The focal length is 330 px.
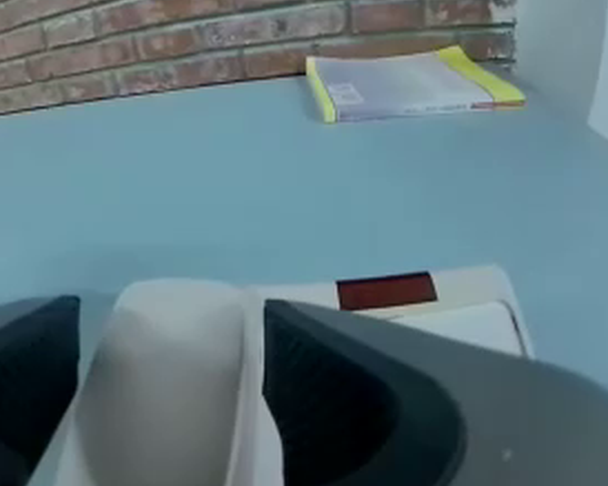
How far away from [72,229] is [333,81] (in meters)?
0.386

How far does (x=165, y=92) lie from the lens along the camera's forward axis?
513 mm

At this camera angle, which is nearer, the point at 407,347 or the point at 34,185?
the point at 407,347

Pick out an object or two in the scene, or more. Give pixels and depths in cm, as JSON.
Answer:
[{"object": "red label", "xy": [382, 294], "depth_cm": 14.6}]

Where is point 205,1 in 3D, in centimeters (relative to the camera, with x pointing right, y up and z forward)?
(-12.9, 36.9, 41.4)

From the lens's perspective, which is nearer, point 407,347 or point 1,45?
point 407,347

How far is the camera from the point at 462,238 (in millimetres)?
268

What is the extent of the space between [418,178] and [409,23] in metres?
0.330

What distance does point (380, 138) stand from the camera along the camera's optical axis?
0.369 metres

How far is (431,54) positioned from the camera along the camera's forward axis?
0.509 m

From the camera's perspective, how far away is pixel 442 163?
33.4cm

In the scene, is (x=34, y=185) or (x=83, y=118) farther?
(x=83, y=118)

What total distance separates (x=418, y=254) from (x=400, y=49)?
16.03 inches

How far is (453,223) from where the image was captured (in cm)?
28.0

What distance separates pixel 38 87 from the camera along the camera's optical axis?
46.3cm

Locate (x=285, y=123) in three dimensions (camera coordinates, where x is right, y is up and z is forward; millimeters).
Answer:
(-18, 146, 405)

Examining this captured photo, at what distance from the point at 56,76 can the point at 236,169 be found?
0.463 m

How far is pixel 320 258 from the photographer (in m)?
0.258
